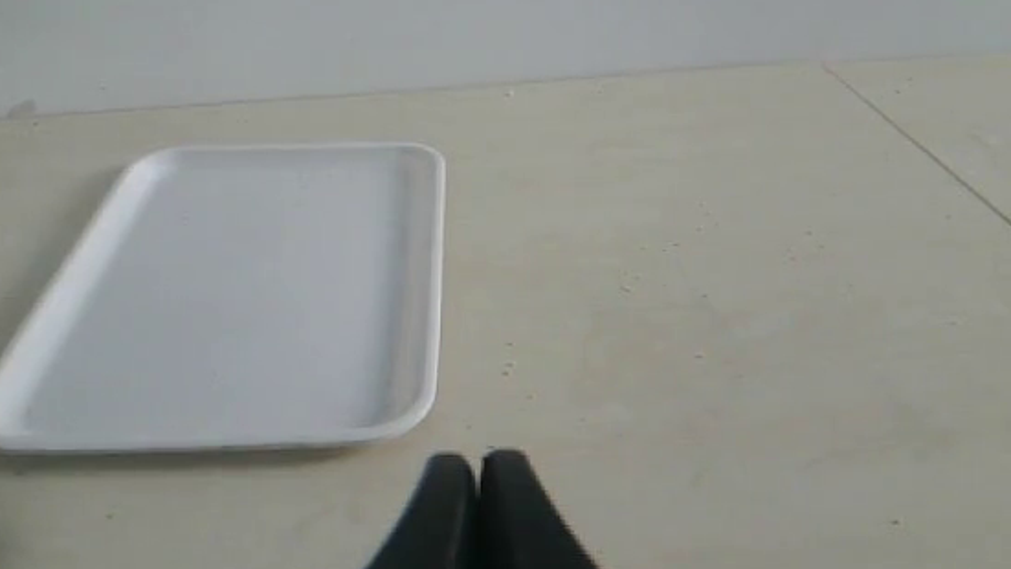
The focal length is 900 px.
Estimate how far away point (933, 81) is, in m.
0.667
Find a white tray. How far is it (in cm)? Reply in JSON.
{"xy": [248, 294], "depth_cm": 45.8}
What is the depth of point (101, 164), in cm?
58.1
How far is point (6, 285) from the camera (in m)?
0.471
